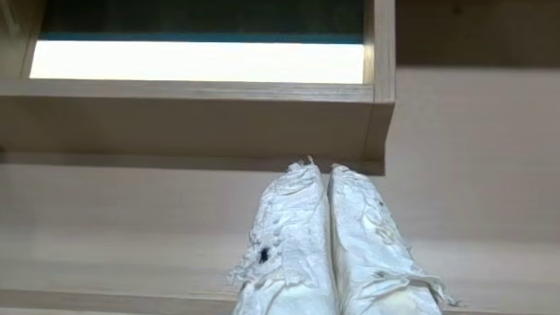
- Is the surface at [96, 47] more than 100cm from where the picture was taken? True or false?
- false
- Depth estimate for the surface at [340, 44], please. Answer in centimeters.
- approximately 69.6cm
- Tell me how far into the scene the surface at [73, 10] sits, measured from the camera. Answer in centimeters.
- approximately 73.7cm
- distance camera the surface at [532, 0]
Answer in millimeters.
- approximately 652mm
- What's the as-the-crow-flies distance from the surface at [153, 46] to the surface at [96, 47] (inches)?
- approximately 2.7in
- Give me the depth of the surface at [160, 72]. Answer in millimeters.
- approximately 689mm
